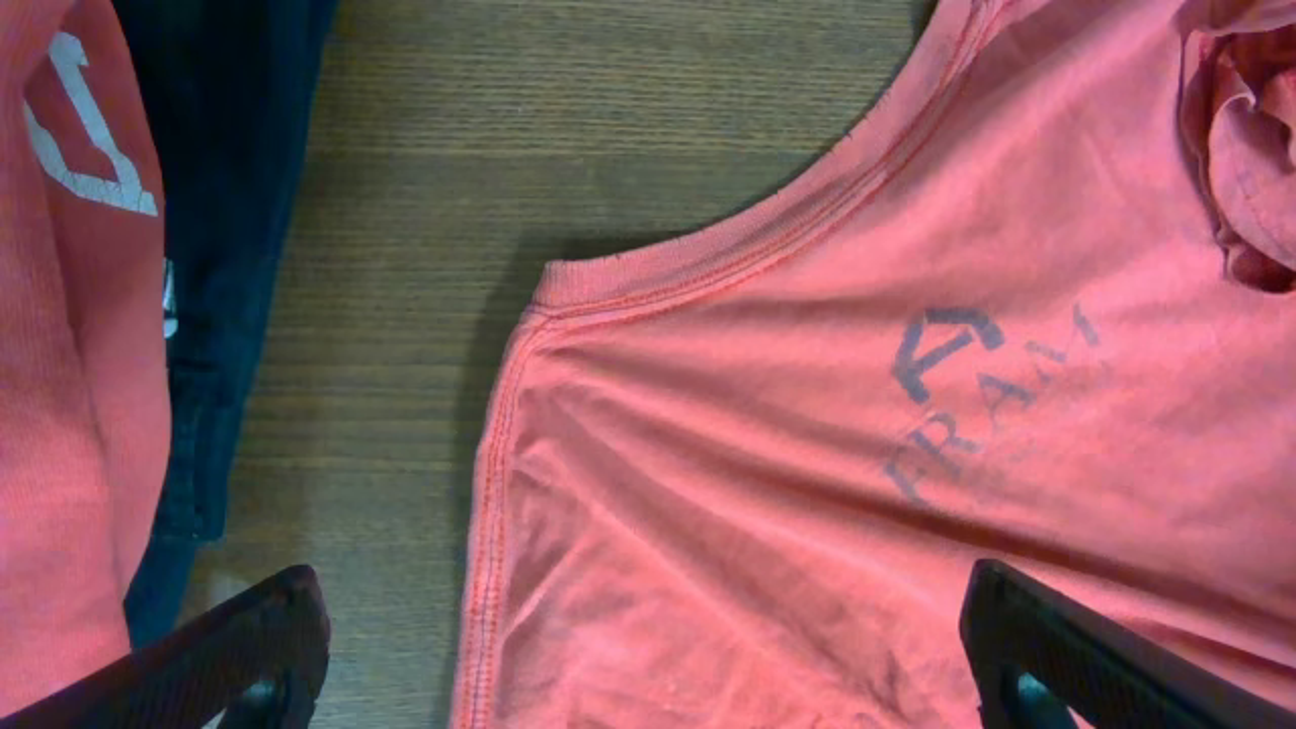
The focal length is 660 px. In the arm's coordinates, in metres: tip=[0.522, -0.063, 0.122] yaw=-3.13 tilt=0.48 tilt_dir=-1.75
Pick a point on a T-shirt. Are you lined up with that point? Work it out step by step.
T-shirt: pixel (942, 367)
Going straight down, the gripper lands at: (608, 472)
Offset right in the image ≈ 0.118 m
Offset up in the image ≈ 0.037 m
Image right, in the arm's axes = (cos(yaw), sin(yaw)) = (cos(-3.13), sin(-3.13)) = (-1.000, -0.012)
Image up, in the arm's axes = (-sin(yaw), cos(yaw)) = (0.012, -1.000)
Move = offset right · image right + offset up · image up = 0.118 · (-1.000, -0.012) + 0.037 · (0.012, -1.000) = (-0.118, -0.038) m
New position = tip + move = (0.522, -0.063) + (-0.118, -0.038) = (0.404, -0.101) m
Length of the move = √((-0.118)² + (-0.038)²) = 0.124 m
Lined up (within 0.02 m)? 0.124 ≥ 0.02, so no
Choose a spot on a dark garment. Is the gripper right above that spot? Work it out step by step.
Dark garment: pixel (223, 51)
Going straight down, the gripper lands at: (608, 472)
Offset right in the image ≈ -0.104 m
Offset up in the image ≈ 0.116 m
Image right, in the arm's axes = (cos(yaw), sin(yaw)) = (cos(-3.13), sin(-3.13)) = (-1.000, -0.012)
Image up, in the arm's axes = (-sin(yaw), cos(yaw)) = (0.012, -1.000)
Move = offset right · image right + offset up · image up = -0.104 · (-1.000, -0.012) + 0.116 · (0.012, -1.000) = (0.105, -0.115) m
New position = tip + move = (0.522, -0.063) + (0.105, -0.115) = (0.627, -0.178) m
Length of the move = √(0.105² + (-0.115)²) = 0.156 m
Lined up (within 0.02 m)? 0.156 ≥ 0.02, so no
